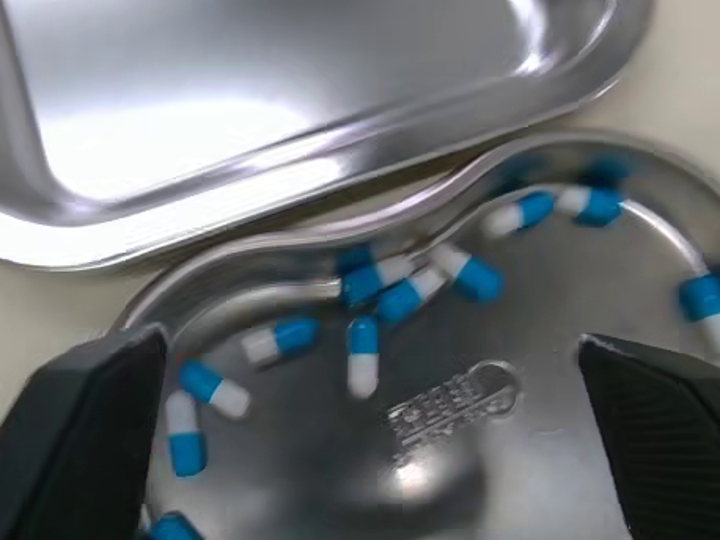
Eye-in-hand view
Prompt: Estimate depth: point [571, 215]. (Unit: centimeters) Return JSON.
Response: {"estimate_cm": 18.3}

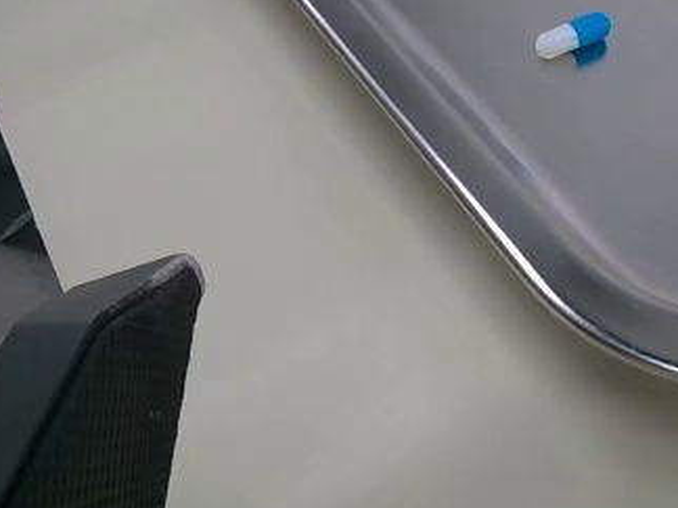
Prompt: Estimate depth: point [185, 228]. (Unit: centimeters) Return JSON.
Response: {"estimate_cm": 19.5}

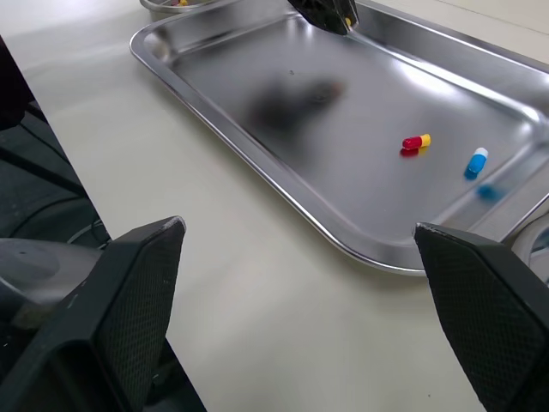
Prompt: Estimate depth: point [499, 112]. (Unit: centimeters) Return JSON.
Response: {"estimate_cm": 23.4}

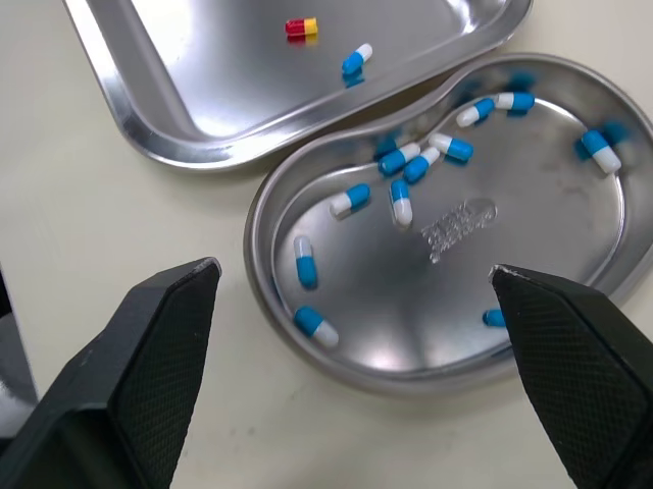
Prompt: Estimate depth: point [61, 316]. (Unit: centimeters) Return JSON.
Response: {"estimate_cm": 17.1}

